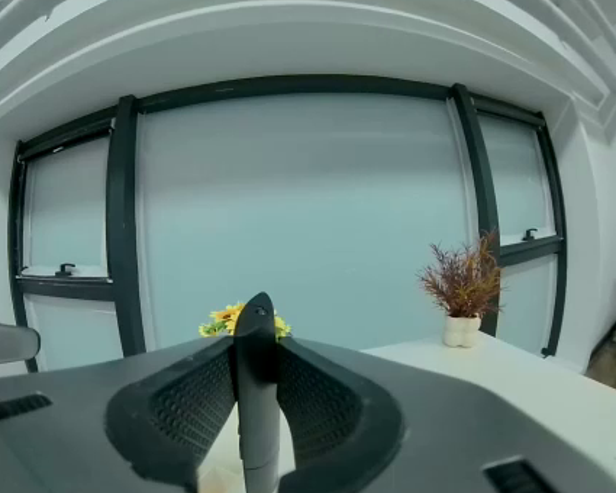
Along the camera's viewing axis, the spot at (373, 308) is 36.9 in out.
Measured point to point, the spot at (405, 132) and the spot at (336, 50) are 19.2 in apart.
Checking the spot at (425, 254) against the spot at (336, 50), the farther from the camera turns out to be the spot at (425, 254).
In this image, the depth of the spot at (200, 237) is roughly 32.3 in.
The camera is separated from the spot at (405, 132) by 37.7 in.
The spot at (316, 284) and the spot at (200, 237) sit about 20.3 in from each other.
distance from the spot at (425, 254) to the spot at (358, 260) is roughly 12.9 in
Seen from the camera, the spot at (316, 284) lies at a depth of 35.3 in.
